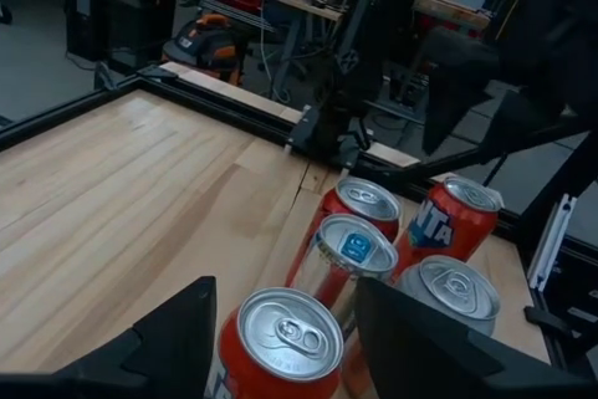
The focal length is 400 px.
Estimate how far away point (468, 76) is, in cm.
30.7
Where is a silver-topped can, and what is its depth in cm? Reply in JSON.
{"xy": [441, 281], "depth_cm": 25.9}
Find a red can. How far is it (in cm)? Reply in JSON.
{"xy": [453, 223], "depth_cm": 36.7}
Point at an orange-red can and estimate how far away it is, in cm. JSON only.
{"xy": [272, 377], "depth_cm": 18.3}
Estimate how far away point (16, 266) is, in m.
0.388
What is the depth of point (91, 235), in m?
0.445
